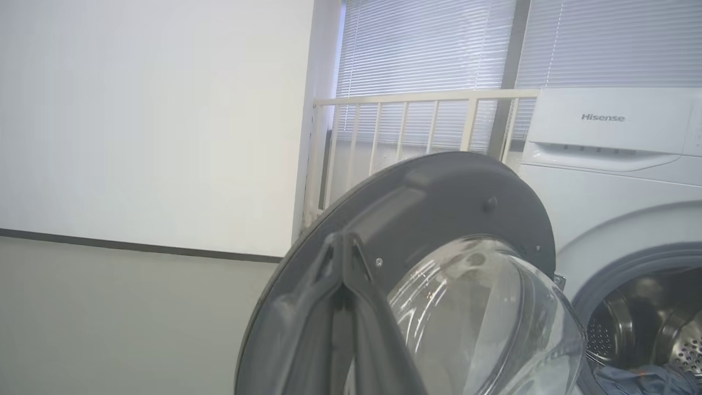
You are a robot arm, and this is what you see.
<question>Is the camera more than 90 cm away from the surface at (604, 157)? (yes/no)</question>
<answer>no</answer>
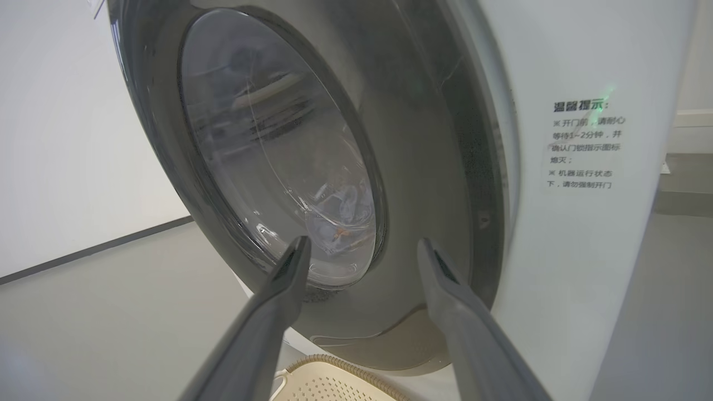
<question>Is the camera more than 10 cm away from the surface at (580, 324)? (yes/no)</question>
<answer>yes</answer>
